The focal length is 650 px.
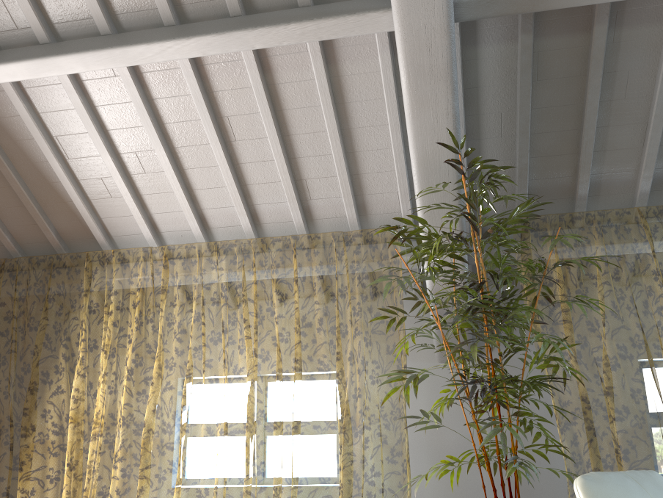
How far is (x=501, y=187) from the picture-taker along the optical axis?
4.82m

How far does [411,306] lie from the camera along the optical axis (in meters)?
5.67

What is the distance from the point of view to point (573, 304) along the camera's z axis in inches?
411

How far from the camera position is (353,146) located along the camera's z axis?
466cm

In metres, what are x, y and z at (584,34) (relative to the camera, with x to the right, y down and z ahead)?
(1.53, -1.30, 3.93)

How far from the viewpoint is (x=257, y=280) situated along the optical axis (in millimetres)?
13601

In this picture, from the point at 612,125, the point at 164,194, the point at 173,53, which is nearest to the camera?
the point at 173,53

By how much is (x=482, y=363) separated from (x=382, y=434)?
834cm

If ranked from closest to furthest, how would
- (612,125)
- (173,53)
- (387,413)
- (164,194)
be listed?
(173,53)
(612,125)
(164,194)
(387,413)

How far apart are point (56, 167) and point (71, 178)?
0.15 m

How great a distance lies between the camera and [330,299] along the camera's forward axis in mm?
12860

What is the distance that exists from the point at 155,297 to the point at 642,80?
39.6ft

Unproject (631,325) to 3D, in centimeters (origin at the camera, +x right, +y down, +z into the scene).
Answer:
(456, 116, 982)

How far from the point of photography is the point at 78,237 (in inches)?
219

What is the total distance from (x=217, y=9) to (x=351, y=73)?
36.3 inches

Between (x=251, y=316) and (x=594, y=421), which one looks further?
(x=251, y=316)

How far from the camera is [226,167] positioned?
481cm

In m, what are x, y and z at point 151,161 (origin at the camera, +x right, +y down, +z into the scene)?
(-1.35, -0.66, 4.91)

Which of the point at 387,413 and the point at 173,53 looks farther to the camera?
the point at 387,413

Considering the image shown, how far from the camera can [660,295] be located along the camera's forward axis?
9576mm

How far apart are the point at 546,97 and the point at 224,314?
1035cm

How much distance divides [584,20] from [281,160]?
85.5 inches

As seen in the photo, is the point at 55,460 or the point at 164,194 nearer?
the point at 164,194
